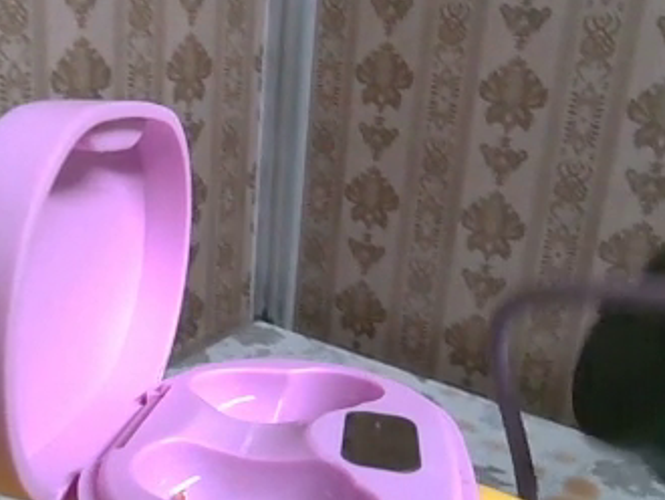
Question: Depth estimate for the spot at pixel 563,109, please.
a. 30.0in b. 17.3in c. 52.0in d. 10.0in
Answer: a

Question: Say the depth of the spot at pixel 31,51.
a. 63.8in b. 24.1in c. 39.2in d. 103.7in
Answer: b

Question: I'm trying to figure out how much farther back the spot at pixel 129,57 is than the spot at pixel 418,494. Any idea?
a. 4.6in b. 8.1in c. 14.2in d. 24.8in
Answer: d

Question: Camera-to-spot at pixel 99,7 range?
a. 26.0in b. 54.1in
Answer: a

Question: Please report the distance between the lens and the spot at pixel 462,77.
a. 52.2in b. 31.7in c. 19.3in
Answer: b

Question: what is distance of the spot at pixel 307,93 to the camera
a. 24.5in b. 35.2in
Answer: b

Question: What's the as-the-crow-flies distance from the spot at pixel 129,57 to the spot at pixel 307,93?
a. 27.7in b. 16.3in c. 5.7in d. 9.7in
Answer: d

